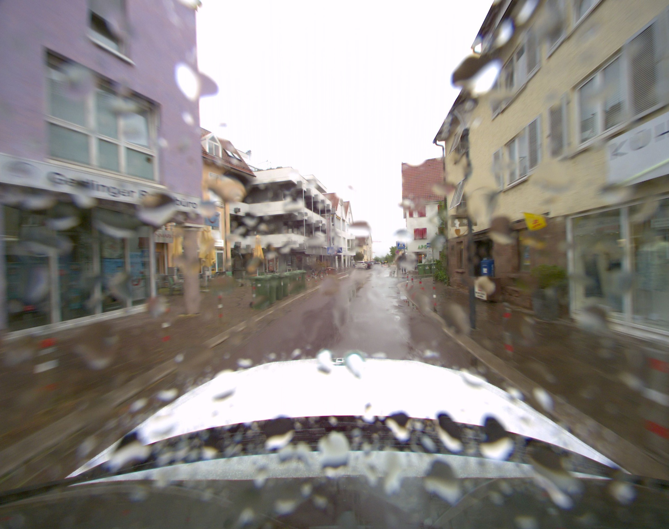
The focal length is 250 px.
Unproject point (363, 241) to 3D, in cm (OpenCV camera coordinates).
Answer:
(713, -619, 7273)

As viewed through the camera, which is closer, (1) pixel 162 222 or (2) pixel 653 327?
(2) pixel 653 327

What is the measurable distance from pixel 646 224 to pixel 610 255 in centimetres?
161

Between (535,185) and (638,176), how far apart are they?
2.88 metres

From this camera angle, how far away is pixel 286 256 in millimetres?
28953

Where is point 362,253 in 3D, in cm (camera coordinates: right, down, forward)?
(686, -282, 7263)

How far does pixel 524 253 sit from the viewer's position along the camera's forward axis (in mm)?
7803

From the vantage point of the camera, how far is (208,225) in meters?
8.02

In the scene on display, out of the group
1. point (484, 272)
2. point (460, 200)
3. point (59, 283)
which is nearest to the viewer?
point (59, 283)

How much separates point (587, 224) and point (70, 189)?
1126cm

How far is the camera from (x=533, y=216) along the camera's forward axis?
21.0ft

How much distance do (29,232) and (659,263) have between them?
1246 cm

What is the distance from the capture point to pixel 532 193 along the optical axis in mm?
6906

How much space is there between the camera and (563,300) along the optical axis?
235 inches

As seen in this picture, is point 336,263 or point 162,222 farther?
point 336,263

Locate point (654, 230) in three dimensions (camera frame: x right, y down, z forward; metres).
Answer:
(7.21, -0.73, 5.73)

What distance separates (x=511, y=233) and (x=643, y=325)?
4217 millimetres

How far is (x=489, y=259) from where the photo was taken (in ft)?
30.4

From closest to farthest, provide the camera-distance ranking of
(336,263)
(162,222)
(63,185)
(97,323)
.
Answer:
(63,185), (97,323), (162,222), (336,263)

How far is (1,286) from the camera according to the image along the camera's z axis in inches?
172

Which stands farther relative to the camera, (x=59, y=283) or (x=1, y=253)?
(x=59, y=283)

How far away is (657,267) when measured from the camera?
15.8 ft

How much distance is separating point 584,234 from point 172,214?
10409mm
